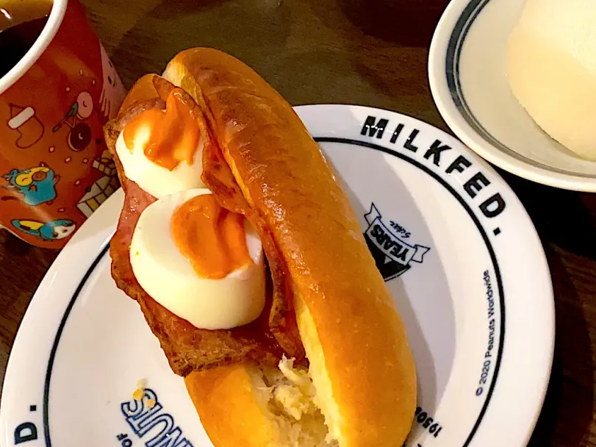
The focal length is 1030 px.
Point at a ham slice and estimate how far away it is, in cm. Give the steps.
Location: (230, 196)
Edges: (131, 92), (244, 360)
Apparent size = sqrt((244 - 131)^2 + (360 - 92)^2) = 291 px
Physical size: about 9.5 cm
Depth = focal length * physical size / apparent size = 1030 * 9.5 / 291 = 33.6 cm
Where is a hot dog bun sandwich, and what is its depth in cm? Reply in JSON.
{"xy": [257, 277], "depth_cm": 33.4}
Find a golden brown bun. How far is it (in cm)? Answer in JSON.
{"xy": [318, 285], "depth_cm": 31.7}
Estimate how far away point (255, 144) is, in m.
0.345
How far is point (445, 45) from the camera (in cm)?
36.8
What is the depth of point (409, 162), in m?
0.378
